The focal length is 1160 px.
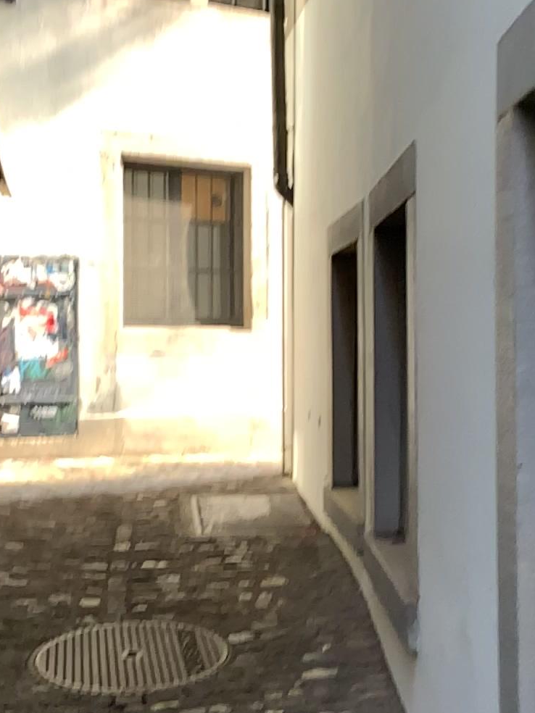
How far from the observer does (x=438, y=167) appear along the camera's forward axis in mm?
2753

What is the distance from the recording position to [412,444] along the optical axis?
354 cm

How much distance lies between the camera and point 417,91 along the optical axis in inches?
130

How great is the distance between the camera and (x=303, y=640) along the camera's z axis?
4.17 meters

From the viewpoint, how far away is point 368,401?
436cm

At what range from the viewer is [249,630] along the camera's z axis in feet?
14.2

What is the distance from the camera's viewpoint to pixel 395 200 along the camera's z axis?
3.88 m

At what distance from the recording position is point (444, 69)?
2672 mm
